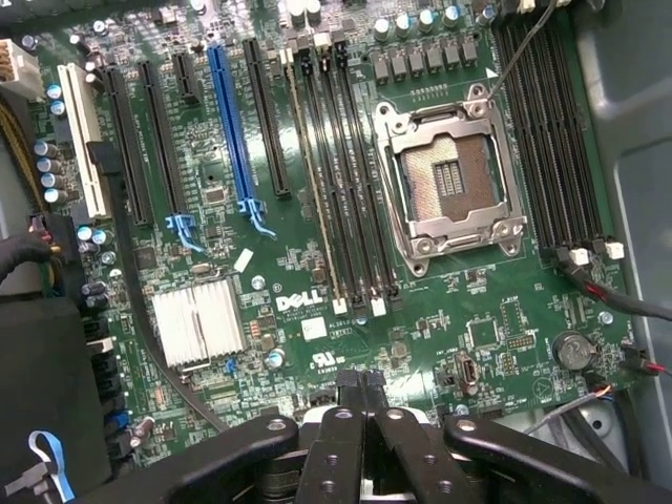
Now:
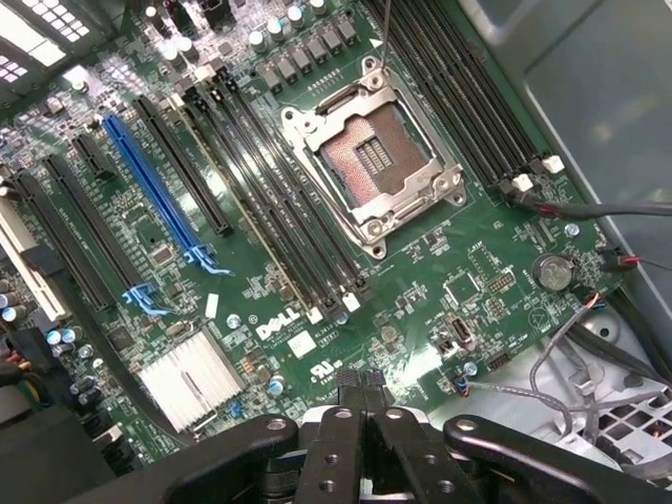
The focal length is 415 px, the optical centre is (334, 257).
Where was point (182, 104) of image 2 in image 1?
[291, 61]
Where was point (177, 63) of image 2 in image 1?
[299, 21]
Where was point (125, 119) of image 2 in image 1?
[229, 54]
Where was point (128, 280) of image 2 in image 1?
[175, 207]
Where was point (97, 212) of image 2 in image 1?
[169, 131]
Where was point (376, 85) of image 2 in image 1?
[476, 114]
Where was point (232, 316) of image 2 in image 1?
[258, 277]
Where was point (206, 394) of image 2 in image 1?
[208, 341]
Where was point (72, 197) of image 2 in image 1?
[153, 109]
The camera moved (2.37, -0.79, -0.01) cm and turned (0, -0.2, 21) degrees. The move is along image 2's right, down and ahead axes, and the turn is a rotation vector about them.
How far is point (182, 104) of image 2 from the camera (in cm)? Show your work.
Same point in image 1: (291, 61)
Lens distortion: small
Corrected for the turn = (291, 61) rotated by (0, 0.2, -21) degrees = (225, 89)
Disparity in x = 225 - 182 = 43 px
Pixels from centre = 225 - 334 = -109 px
Depth = (focal length * move right - pixels from centre * move ahead) / disparity = (415 * 2.37 - (-109) * (-0.01)) / 43 = (983.55 - 1.09) / 43 = 982.46 / 43 = 22.8 cm
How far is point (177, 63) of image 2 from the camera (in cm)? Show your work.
Same point in image 1: (299, 21)
Lens distortion: small
Corrected for the turn = (299, 21) rotated by (0, 0.2, -21) degrees = (218, 49)
Disparity in x = 218 - 177 = 41 px
Pixels from centre = 218 - 334 = -116 px
Depth = (focal length * move right - pixels from centre * move ahead) / disparity = (415 * 2.37 - (-116) * (-0.01)) / 41 = (983.55 - 1.16) / 41 = 982.39 / 41 = 24.0 cm
